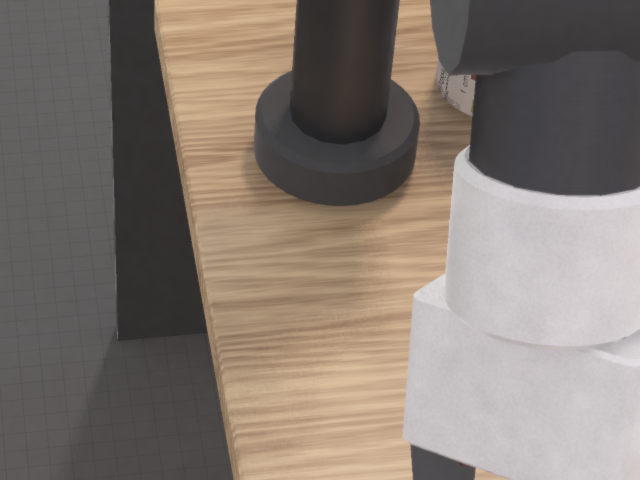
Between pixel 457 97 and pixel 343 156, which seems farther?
pixel 457 97

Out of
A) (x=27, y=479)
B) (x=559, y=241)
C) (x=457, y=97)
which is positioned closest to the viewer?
(x=559, y=241)

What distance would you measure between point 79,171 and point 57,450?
1.278ft

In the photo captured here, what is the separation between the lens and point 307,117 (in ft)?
3.64

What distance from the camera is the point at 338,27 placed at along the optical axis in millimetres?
1052

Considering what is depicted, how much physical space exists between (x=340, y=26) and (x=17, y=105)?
3.743 ft

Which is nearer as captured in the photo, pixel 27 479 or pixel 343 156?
pixel 343 156

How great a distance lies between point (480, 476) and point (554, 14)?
492 mm

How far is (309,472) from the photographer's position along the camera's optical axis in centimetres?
98.4

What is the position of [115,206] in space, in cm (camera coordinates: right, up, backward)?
(-19.3, 3.2, -175.7)

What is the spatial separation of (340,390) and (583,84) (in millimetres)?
494

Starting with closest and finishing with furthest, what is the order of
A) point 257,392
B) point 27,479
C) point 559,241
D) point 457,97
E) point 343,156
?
point 559,241 → point 257,392 → point 343,156 → point 457,97 → point 27,479

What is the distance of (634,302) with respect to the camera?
23.13 inches

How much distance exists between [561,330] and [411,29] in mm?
691

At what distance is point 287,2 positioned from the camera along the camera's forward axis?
4.142ft

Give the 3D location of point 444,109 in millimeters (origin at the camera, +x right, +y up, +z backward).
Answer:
(80, 84, -1195)

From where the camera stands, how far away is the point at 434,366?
0.62m

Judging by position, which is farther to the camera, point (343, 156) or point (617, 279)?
point (343, 156)

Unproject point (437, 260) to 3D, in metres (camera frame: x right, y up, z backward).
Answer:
(0.069, -0.012, -1.100)

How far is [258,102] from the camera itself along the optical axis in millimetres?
1141

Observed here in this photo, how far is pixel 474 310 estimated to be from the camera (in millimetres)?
590

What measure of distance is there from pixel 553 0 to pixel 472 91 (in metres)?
0.64

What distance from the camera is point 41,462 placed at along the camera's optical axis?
1780 mm
